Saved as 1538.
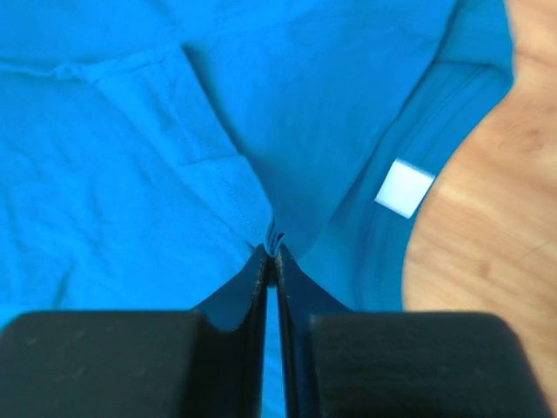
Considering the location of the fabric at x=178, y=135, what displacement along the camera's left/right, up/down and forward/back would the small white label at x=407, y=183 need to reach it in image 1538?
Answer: Left by 13.3 cm, then up by 3.1 cm, then forward by 1.8 cm
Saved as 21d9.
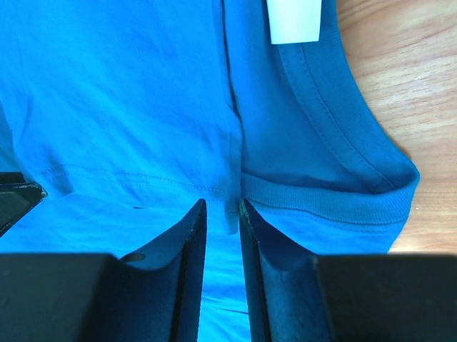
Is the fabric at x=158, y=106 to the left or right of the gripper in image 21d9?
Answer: Left
